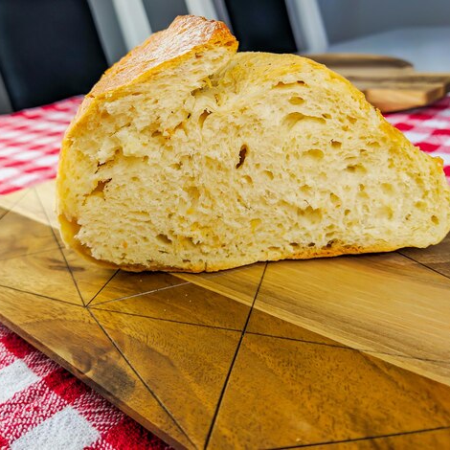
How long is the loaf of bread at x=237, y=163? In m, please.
approximately 0.204m
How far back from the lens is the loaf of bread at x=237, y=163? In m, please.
approximately 0.432m
